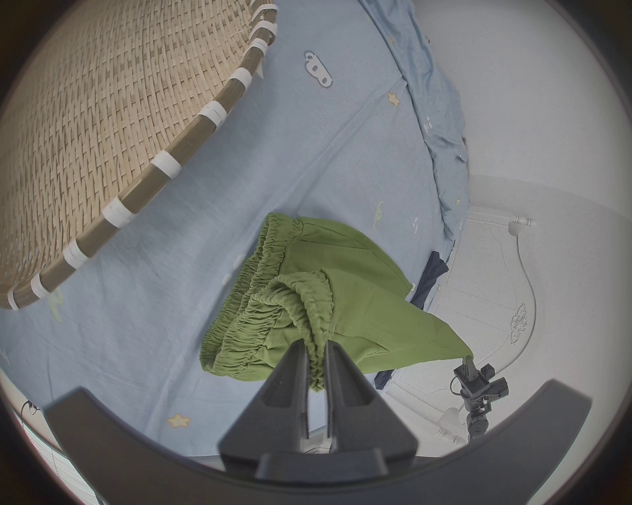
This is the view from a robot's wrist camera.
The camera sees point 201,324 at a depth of 0.13 metres.
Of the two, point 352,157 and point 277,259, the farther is point 352,157.
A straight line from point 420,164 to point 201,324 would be 0.54 metres long.
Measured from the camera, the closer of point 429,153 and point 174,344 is point 174,344.
